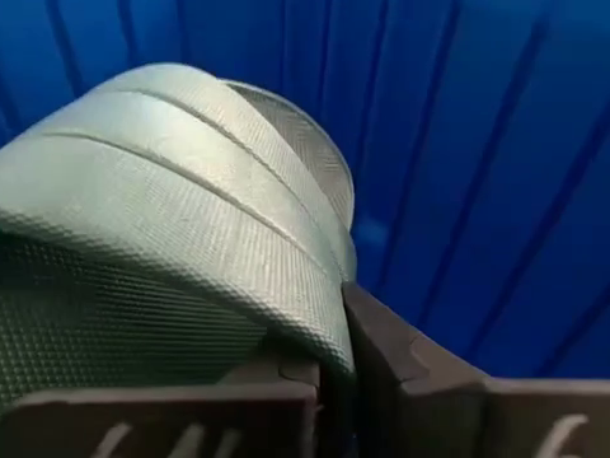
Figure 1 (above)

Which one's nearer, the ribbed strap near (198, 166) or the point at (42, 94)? The ribbed strap near (198, 166)
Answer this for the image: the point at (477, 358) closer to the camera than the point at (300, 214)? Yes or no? No
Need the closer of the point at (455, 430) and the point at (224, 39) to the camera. The point at (455, 430)
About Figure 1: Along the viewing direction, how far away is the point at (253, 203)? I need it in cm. 8.4 cm
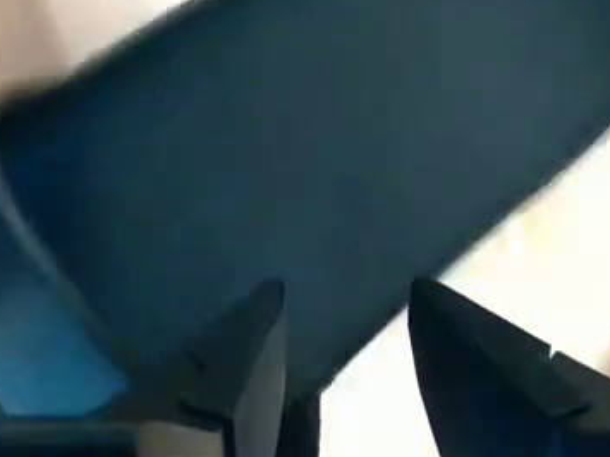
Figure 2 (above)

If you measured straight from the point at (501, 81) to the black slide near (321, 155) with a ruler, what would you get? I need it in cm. 5.1 cm
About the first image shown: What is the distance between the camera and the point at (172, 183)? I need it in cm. 7.7 cm
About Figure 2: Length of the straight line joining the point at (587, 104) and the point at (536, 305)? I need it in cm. 6.3 cm
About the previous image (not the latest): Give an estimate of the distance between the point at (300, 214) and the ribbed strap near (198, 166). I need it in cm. 2.6 cm
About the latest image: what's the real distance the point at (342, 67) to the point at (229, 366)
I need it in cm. 8.9 cm
